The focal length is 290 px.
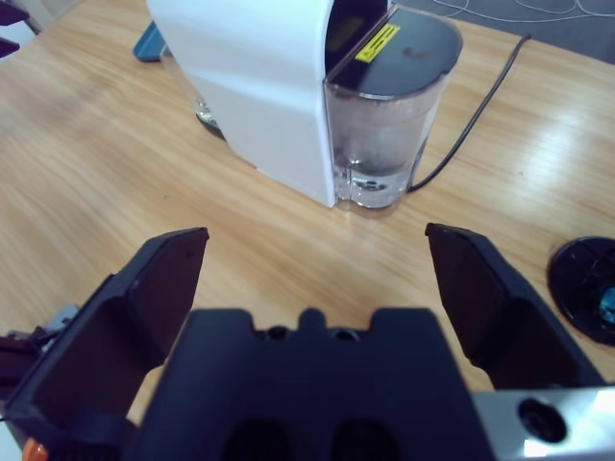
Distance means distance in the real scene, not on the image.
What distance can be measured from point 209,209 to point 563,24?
2220 millimetres

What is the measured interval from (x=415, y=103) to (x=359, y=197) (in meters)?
0.127

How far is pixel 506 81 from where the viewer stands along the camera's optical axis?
0.399 meters

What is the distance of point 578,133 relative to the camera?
349 mm

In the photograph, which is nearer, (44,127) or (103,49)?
(44,127)

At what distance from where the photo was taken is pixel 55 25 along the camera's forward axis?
67.6 centimetres

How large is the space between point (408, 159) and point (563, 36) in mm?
2009

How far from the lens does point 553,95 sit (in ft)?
1.243

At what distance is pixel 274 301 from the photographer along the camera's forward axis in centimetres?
30.9

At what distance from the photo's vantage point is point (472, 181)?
1.117 feet

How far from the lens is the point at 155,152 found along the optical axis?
0.430 meters

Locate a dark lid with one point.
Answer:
(411, 56)

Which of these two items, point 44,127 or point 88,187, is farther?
point 44,127

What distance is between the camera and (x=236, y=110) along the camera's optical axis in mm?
299

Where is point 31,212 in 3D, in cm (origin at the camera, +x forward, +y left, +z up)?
(41.3, 42.1, 4.6)

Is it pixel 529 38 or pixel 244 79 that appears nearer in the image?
pixel 244 79

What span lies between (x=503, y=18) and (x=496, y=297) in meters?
2.229

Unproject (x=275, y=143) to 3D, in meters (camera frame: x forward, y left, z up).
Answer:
(0.303, 0.042, 0.106)
